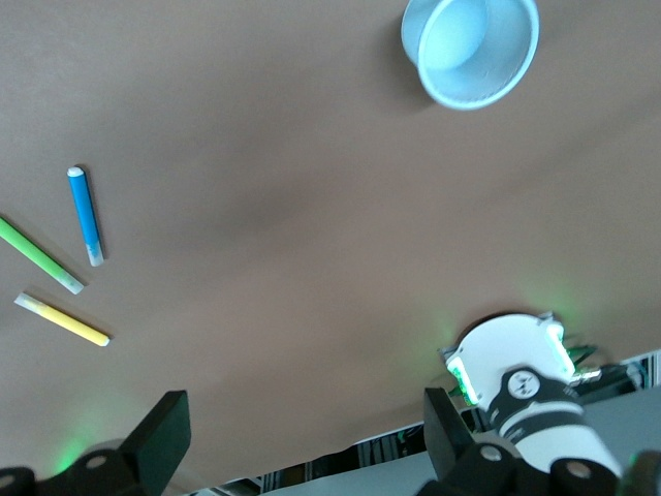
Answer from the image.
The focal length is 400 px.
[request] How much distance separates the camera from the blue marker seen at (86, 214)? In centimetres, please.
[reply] 46.1 centimetres
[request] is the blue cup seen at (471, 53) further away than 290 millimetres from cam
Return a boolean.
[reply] true
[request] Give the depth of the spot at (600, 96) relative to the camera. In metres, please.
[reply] 0.422 metres
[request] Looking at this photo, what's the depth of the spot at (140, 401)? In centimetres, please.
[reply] 70.6 centimetres
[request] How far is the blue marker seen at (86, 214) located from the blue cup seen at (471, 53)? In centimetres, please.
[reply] 45.2 centimetres
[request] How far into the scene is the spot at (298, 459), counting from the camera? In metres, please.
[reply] 0.863 metres
